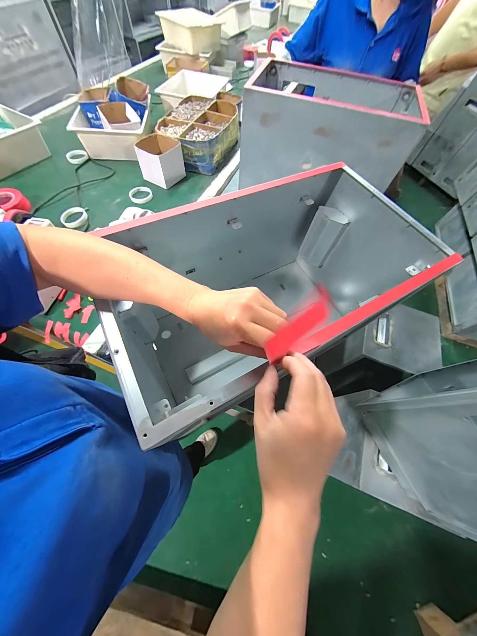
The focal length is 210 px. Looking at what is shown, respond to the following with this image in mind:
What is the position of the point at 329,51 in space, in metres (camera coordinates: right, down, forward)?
(0.344, -1.012, 0.797)

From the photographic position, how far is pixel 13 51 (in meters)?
1.071

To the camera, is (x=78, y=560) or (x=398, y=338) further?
(x=398, y=338)

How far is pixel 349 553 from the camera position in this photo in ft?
2.949

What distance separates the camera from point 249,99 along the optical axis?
0.629m

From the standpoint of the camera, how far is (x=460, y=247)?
1.492 metres

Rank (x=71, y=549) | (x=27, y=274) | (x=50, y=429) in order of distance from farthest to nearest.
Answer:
(x=27, y=274)
(x=50, y=429)
(x=71, y=549)

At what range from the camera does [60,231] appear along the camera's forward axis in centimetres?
22.7

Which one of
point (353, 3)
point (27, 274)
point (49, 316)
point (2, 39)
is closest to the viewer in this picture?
point (27, 274)

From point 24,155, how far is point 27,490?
1.229 m

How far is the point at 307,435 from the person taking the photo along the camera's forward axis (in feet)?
0.488

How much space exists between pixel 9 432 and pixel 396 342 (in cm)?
107.4

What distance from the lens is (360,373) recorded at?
4.239 feet

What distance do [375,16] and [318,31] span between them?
0.596ft

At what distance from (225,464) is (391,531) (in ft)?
2.724

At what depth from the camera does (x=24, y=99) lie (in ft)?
3.640

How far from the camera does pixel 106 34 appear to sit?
1285 millimetres

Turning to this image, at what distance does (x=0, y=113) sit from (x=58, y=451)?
4.658 ft

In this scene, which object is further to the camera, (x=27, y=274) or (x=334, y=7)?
(x=334, y=7)

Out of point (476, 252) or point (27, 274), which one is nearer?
point (27, 274)

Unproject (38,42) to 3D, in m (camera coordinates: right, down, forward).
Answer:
(-1.051, -1.449, 1.102)

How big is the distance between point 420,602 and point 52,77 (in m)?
3.207

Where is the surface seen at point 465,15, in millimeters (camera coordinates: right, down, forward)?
(1186, -1583, 1099)
